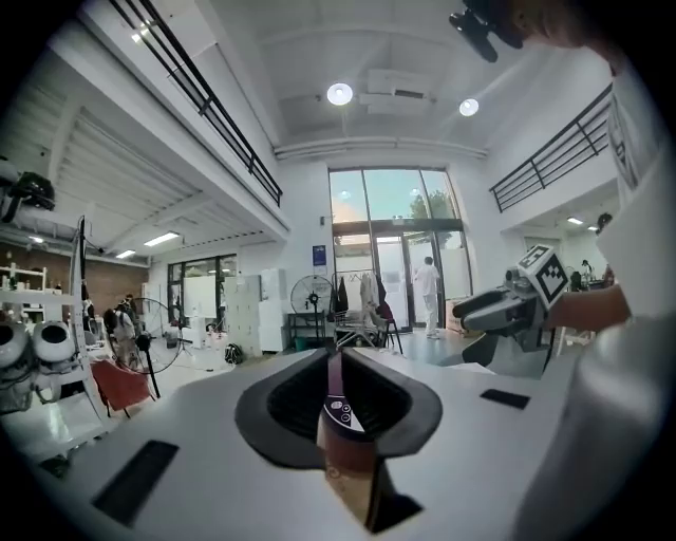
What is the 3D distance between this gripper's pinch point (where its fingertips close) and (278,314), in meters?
3.213

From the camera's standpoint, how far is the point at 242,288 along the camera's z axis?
3166mm

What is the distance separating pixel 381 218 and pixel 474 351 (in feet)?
11.665

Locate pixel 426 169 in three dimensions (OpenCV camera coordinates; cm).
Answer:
(280.1, -308.8, 394.4)

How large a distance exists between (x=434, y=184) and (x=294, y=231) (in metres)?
4.239

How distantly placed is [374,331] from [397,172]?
14.064 ft

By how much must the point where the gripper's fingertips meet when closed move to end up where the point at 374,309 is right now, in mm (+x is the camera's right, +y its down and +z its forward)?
(742, 636, 2722)

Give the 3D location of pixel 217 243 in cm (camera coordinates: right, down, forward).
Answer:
(-320.2, -77.3, 380.0)

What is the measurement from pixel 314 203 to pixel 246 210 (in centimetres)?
201.3

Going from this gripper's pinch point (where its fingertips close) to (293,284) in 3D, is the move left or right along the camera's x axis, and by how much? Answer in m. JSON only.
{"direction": "left", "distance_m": 0.920}

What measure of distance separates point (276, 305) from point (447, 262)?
166.40 inches

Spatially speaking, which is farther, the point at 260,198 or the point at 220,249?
the point at 220,249

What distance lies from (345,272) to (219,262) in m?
3.596

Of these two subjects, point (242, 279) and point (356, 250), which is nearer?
point (242, 279)

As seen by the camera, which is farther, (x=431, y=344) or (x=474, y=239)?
(x=474, y=239)

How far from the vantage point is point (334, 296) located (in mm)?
3362

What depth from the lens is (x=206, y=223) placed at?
8.961 feet

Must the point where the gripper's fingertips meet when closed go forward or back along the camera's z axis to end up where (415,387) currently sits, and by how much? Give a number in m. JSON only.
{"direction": "back", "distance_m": 0.051}

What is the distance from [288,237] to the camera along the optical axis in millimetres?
3679

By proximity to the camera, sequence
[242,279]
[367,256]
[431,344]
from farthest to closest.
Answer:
[367,256] > [242,279] > [431,344]

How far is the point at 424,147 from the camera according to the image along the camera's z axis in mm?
3444

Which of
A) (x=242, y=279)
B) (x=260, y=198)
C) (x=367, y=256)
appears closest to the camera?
(x=260, y=198)

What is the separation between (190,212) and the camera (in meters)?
2.216

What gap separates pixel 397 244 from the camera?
3.777m

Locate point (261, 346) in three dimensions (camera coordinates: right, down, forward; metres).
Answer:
(-1.490, 1.546, 2.972)

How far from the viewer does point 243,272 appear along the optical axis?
3662 mm

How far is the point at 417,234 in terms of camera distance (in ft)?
12.330
